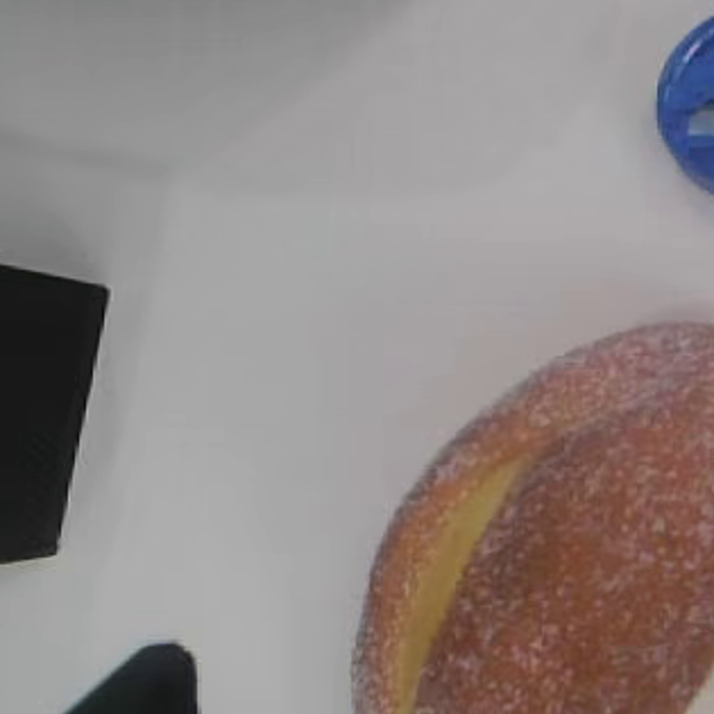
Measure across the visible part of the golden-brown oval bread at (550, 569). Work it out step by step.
Physical size ≈ 5.9 cm
Opposite edges: (424, 475), (702, 683)
Size in pixels = sqrt((702 - 424)^2 + (683 - 475)^2) = 347 px
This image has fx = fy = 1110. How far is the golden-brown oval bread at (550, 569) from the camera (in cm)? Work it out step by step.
Distance = focal length * physical size / size in pixels = 1110 * 5.9 / 347 = 18.9 cm
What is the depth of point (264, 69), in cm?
26.9
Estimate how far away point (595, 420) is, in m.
0.190
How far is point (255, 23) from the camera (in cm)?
27.0
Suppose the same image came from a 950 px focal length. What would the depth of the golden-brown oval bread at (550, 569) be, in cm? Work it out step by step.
Distance = focal length * physical size / size in pixels = 950 * 5.9 / 347 = 16.2 cm
